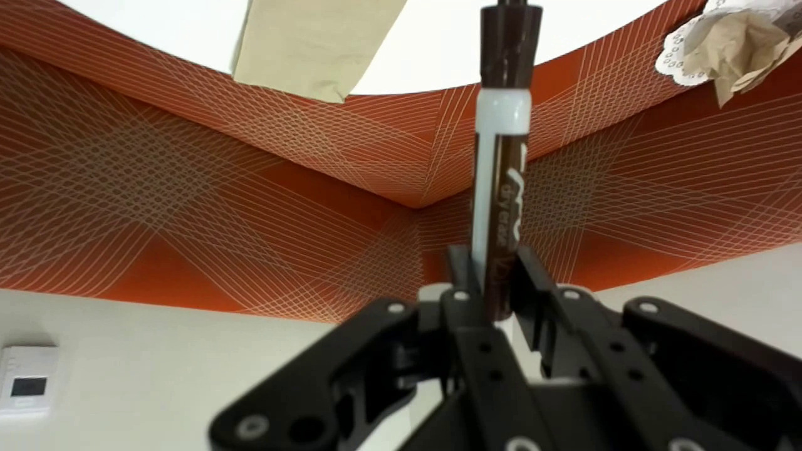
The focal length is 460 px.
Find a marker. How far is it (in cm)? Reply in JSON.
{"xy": [510, 19], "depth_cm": 12.8}
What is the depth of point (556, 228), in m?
1.12
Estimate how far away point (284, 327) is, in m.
1.26
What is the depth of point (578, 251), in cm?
108.6
